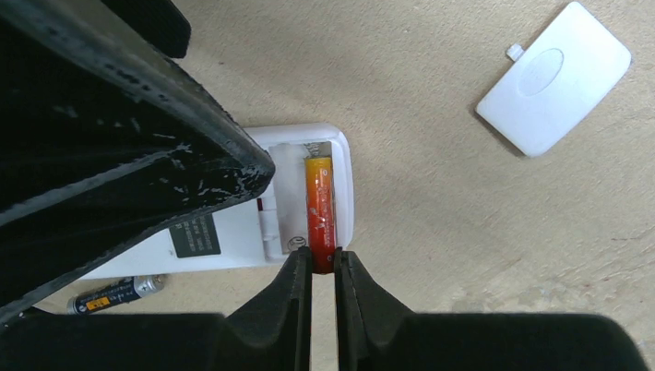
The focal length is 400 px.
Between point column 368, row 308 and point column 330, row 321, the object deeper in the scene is point column 330, row 321.
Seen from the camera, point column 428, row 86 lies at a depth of 0.148 metres.
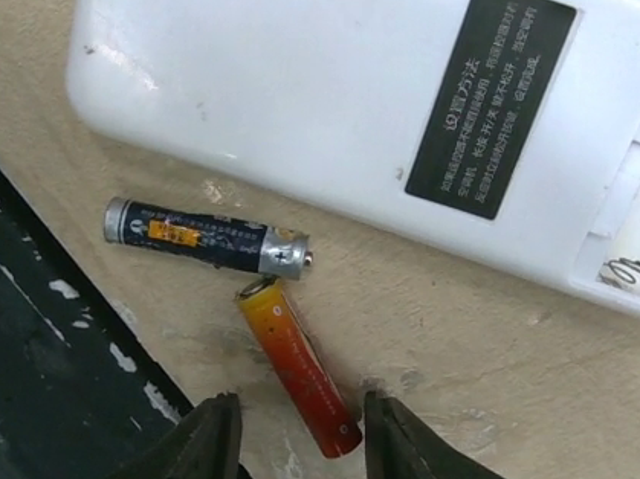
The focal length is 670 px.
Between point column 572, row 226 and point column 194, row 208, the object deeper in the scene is point column 194, row 208.
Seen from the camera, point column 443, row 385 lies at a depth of 0.148 metres.
